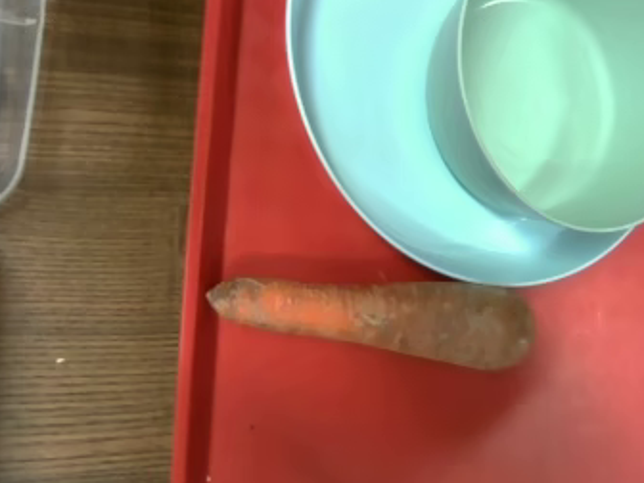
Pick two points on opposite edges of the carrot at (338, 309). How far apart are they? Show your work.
Actual size ≈ 12.9 cm
Endpoints: (207, 292), (532, 334)
Apparent size = √((532 - 207)² + (334 - 292)²) = 328 px
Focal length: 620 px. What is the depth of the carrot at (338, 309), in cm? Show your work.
Depth = focal length × actual size / apparent size = 620 × 12.9 / 328 = 24.4 cm
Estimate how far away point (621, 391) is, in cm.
30.3
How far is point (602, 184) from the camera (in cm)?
27.1
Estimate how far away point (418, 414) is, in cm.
26.9
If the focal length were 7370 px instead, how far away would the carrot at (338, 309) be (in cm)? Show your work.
Depth = focal length × actual size / apparent size = 7370 × 12.9 / 328 = 289.9 cm
